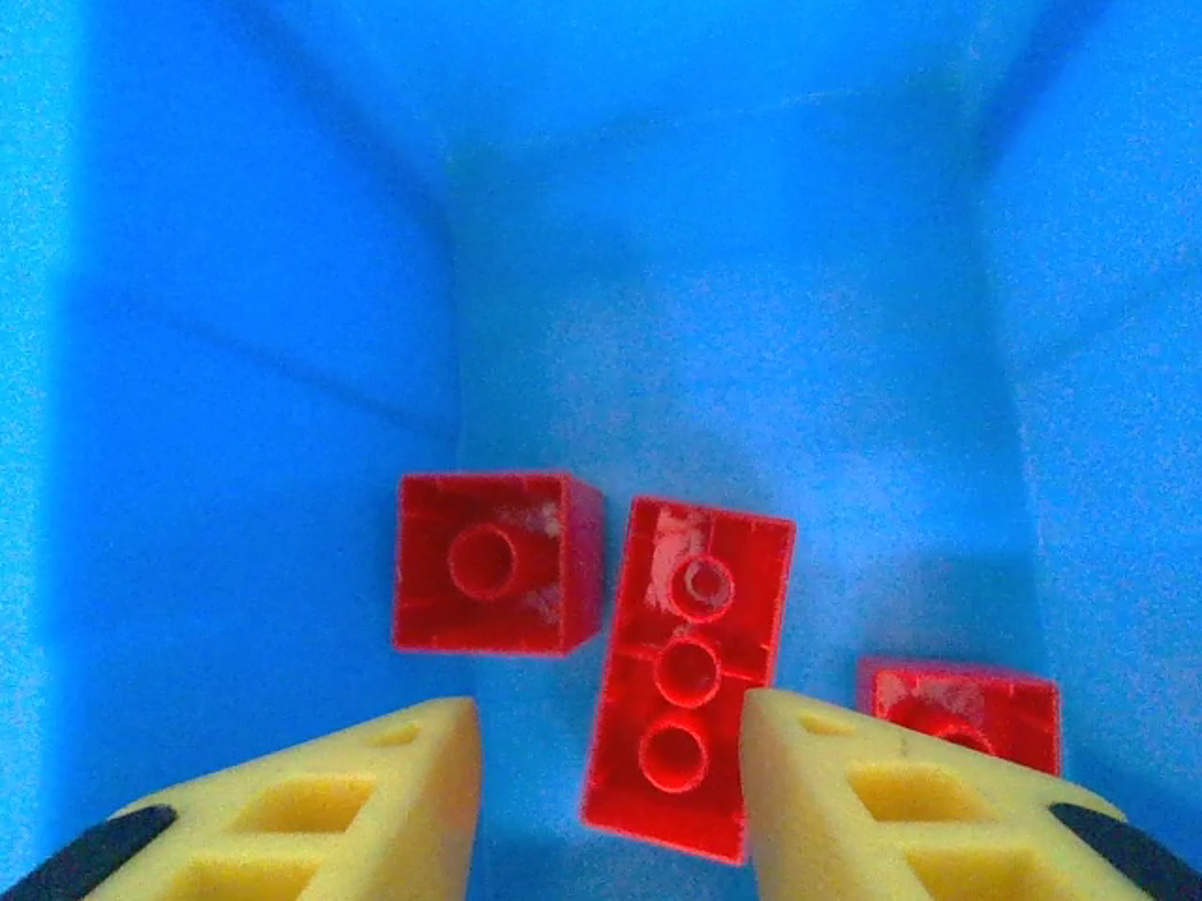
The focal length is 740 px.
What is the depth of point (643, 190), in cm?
17.9
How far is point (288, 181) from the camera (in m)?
0.115
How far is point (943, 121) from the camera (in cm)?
16.6
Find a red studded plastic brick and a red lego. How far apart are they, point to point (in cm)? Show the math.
Red studded plastic brick: pixel (703, 571), depth ~ 14.7 cm
Red lego: pixel (1000, 712), depth ~ 13.3 cm
Difference in the image plane ~ 5.8 cm
Depth difference = 14.7 - 13.3 = 1.4 cm
Distance = sqrt(difference in the image plane**2 + depth difference**2) = sqrt(5.8**2 + 1.4**2) = 6.0 cm
